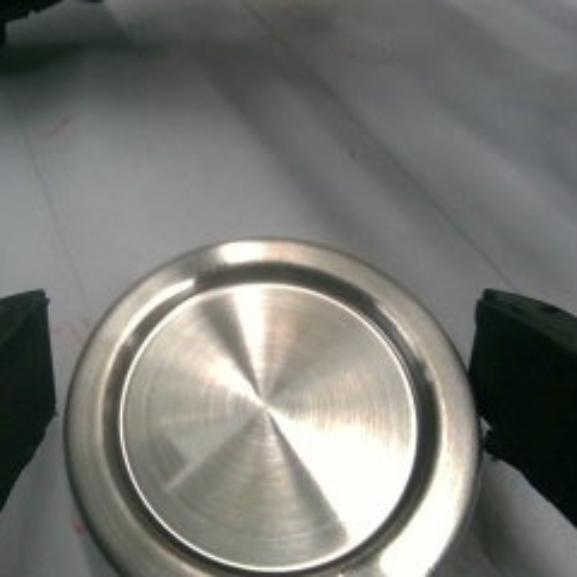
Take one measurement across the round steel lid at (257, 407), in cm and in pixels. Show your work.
True size ~ 6.2 cm
Opposite edges: (68, 409), (472, 406)
Apparent size = sqrt((472 - 68)**2 + (409 - 406)**2) = 404 px
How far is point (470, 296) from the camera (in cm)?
12.0
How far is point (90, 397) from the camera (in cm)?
8.7
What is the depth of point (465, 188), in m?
0.137
